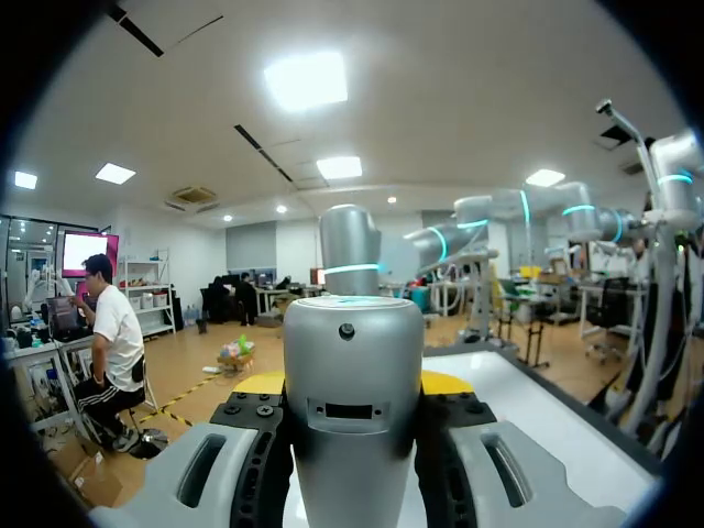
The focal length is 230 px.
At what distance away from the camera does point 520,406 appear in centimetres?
34.2

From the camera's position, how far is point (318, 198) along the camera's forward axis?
4271 mm

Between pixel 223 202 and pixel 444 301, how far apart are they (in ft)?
16.552

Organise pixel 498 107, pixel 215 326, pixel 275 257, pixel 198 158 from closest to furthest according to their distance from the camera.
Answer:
pixel 498 107
pixel 198 158
pixel 215 326
pixel 275 257

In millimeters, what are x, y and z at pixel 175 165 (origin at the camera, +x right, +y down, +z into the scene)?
(-2439, -1427, 2156)

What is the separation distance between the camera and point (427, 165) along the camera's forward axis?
3.157 metres

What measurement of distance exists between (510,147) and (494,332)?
2.508m

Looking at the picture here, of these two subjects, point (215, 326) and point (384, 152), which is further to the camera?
point (215, 326)

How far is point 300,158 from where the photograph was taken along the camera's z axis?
283.4cm

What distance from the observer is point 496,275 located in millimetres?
4141

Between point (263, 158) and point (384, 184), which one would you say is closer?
point (263, 158)

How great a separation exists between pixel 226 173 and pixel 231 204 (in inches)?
53.22

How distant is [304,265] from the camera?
5.177 m

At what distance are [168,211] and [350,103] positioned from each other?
443.1 cm

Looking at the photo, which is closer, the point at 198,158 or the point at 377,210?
the point at 198,158

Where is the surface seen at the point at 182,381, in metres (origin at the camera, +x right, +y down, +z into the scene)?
(-1.888, 1.173, 1.768)

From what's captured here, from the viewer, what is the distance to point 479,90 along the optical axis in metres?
1.418

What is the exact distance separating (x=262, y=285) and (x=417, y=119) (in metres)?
4.737

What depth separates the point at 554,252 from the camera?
11.137ft

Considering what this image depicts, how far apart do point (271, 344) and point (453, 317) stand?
3499 mm

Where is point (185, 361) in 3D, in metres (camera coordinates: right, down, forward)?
(-2.293, 1.188, 2.306)

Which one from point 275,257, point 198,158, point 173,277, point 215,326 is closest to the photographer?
point 198,158

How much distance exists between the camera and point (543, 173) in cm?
282.3
